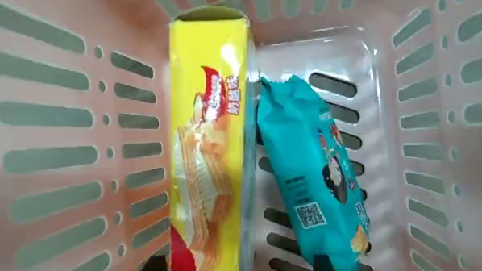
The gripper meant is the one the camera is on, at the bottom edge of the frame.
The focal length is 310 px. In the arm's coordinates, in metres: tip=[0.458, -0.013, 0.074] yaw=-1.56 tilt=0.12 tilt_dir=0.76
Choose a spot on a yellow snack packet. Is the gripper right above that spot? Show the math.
Yellow snack packet: pixel (210, 168)
Going straight down, the gripper lands at: (241, 262)
Gap right in the picture: about -0.008 m
Gap up in the picture: about 0.049 m
Picture right, in the arm's axes = (cos(yaw), sin(yaw)) = (cos(-1.56), sin(-1.56)) = (0.011, -1.000)
Picture up, in the arm's axes = (-sin(yaw), cos(yaw)) = (1.000, 0.011)
Move = gap right * picture right + gap up * picture up = -0.008 * (0.011, -1.000) + 0.049 * (1.000, 0.011) = (0.049, 0.009) m
New position = tip + move = (0.458, -0.013) + (0.049, 0.009) = (0.507, -0.004) m
Length of the move = sqrt(0.049^2 + 0.009^2) = 0.050 m
Lined up (within 0.02 m)? 0.050 >= 0.02, so no
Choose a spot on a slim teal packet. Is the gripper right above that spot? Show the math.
Slim teal packet: pixel (309, 177)
Going straight down, the gripper lands at: (241, 262)
Gap right in the picture: about 0.035 m
Gap up in the picture: about 0.041 m
Picture right, in the arm's axes = (cos(yaw), sin(yaw)) = (cos(-1.56), sin(-1.56)) = (0.011, -1.000)
Picture up, in the arm's axes = (-sin(yaw), cos(yaw)) = (1.000, 0.011)
Move = gap right * picture right + gap up * picture up = 0.035 * (0.011, -1.000) + 0.041 * (1.000, 0.011) = (0.041, -0.035) m
New position = tip + move = (0.458, -0.013) + (0.041, -0.035) = (0.499, -0.048) m
Length of the move = sqrt(0.041^2 + (-0.035)^2) = 0.054 m
Lined up (within 0.02 m)? 0.054 >= 0.02, so no
